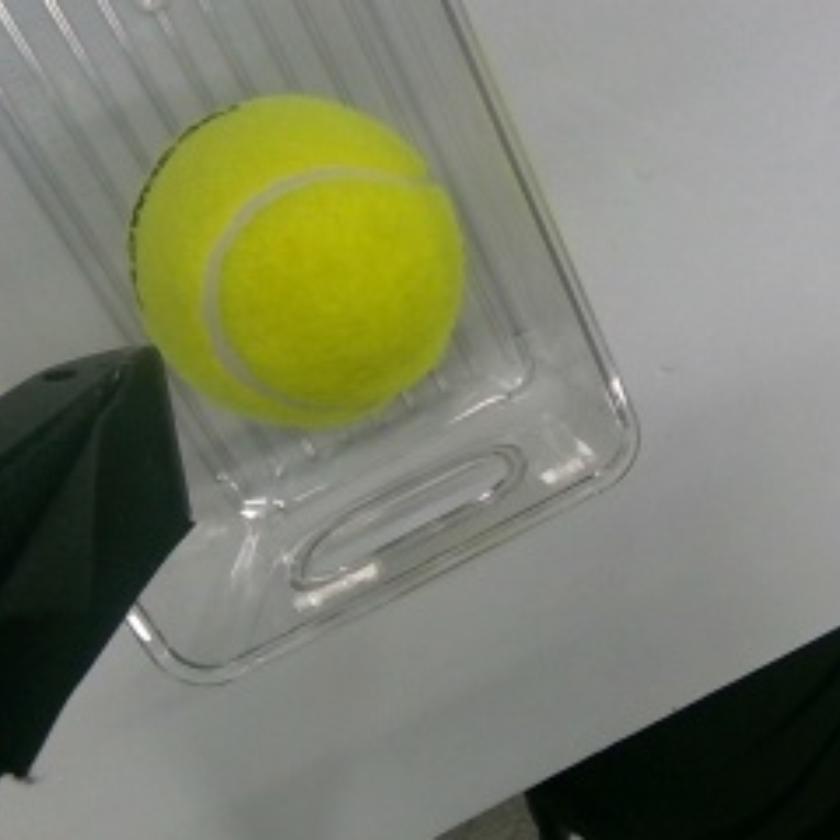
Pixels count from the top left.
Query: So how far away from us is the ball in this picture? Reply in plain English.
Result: The depth is 0.13 m.
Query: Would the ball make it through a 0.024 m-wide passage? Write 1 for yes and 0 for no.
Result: 0
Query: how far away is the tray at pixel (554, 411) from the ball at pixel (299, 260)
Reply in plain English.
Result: 0.11 m
